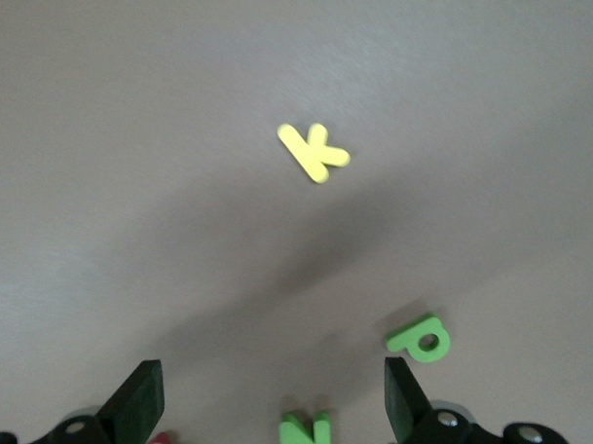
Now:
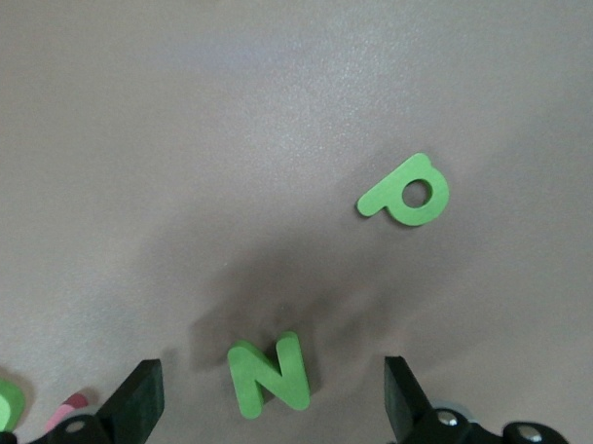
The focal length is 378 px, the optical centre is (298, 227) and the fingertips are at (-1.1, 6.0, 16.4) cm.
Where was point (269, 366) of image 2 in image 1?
[306, 436]
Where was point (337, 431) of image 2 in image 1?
out of view
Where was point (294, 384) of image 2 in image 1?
out of view
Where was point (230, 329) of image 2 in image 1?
[280, 404]
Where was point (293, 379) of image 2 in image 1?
out of view
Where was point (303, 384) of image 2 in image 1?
out of view
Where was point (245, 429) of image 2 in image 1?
out of view
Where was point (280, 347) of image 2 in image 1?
[316, 426]
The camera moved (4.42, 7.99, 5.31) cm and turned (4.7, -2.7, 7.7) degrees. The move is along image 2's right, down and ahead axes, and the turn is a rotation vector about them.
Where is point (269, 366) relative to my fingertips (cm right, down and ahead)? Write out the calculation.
In image 1: (306, 436)
Lens distortion: small
With the camera's turn undone = (306, 436) rotated by (-4.7, 2.7, -7.7) degrees = (356, 475)
Disparity in y = 475 - 366 = 109 px
Pixels from centre = 475 - 227 = 248 px
Depth = (focal length * move down - pixels from centre * move ahead) / disparity = (378 * 7.99 - 248 * 5.31) / 109 = (3020.22 - 1316.88) / 109 = 1703.34 / 109 = 15.6 cm
Right of the camera = (x - centre x) * depth / focal length = (269 - 298) * 15.6 / 378 = -1.2 cm
Down from the camera = (y - centre y) * depth / focal length = (366 - 227) * 15.6 / 378 = 5.7 cm
Offset = (right, down, depth) - fingertips = (-1.2, 5.7, 15.6) - (-1.1, 6.0, 16.4) = (-0.1, -0.3, -0.8) cm
If I closed now, would that point be between the fingertips? yes
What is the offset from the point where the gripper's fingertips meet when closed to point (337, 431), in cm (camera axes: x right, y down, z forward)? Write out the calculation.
In image 1: out of view, so can't triangulate
Depth ~ 16.1 cm
Right of the camera = (x - centre x) * depth / focal length = (337 - 298) * 16.1 / 378 = 1.7 cm
Down from the camera = (y - centre y) * depth / focal length = (431 - 227) * 16.1 / 378 = 8.7 cm
Offset = (right, down, depth) - fingertips = (1.7, 8.7, 16.1) - (-1.1, 6.0, 16.4) = (2.8, 2.7, -0.3) cm
If I closed now, would that point be between the fingertips? no
